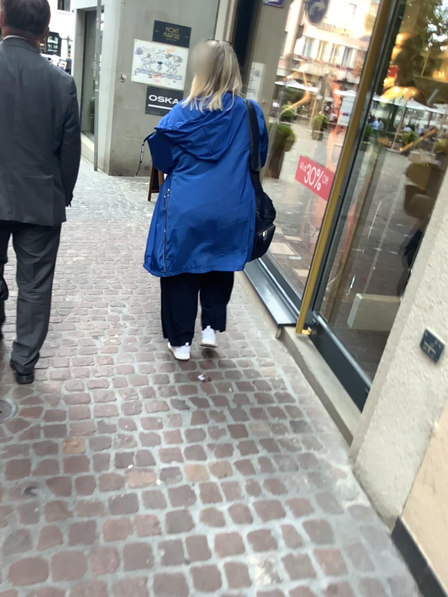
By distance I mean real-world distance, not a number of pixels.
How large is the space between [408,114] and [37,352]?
2.72m

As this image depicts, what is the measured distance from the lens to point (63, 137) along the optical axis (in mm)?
2057

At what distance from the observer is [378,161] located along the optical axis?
104 inches

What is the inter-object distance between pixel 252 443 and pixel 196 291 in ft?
2.83

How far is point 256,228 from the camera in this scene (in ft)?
8.02

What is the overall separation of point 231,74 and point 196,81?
161 mm

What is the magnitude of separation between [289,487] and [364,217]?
1567 millimetres

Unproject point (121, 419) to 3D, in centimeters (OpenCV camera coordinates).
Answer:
(-45, 57, 219)

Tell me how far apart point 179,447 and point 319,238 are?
1442 mm

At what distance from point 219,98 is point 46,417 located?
1589 millimetres

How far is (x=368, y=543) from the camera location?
1.71 metres

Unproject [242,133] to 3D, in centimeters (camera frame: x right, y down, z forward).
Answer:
(9, -72, 224)

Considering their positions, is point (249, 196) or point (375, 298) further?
point (375, 298)

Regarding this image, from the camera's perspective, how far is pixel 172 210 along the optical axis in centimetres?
231

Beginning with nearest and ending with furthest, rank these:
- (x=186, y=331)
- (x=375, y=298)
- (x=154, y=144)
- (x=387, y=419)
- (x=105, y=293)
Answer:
(x=387, y=419), (x=154, y=144), (x=186, y=331), (x=375, y=298), (x=105, y=293)

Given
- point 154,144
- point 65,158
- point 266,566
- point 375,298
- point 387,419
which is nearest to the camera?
point 266,566

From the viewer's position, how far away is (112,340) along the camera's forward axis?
9.37ft

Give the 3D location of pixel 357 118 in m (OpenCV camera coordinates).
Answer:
(0.70, -0.90, 2.58)

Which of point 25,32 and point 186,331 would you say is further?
point 186,331

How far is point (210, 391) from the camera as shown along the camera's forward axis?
8.13 feet

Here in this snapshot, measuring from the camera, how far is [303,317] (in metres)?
3.00

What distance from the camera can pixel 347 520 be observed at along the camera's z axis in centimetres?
180

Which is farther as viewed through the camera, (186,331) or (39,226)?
(186,331)
